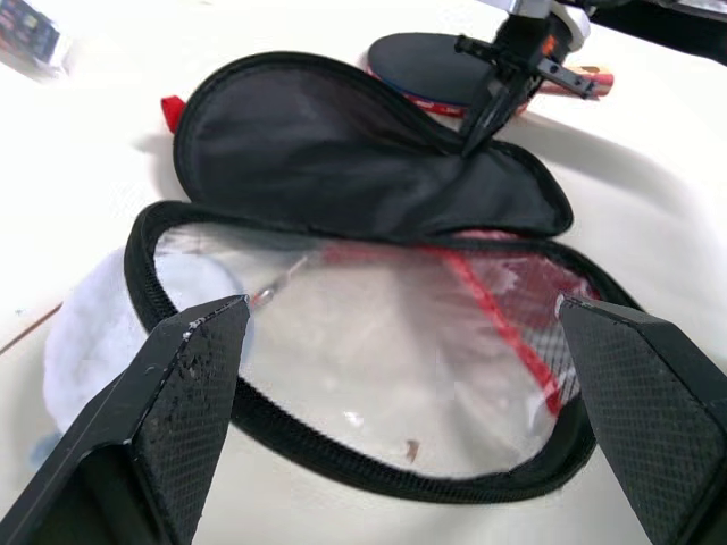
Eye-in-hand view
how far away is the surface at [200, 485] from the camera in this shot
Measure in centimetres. Approx. 7.3 cm
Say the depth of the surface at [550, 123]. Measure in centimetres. Approx. 42.0 cm
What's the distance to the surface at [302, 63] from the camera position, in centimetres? Approx. 32.8 cm
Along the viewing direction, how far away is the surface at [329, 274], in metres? Approx. 0.265 m
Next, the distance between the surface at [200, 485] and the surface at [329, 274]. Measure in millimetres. Approx. 195 mm
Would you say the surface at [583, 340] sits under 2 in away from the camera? No
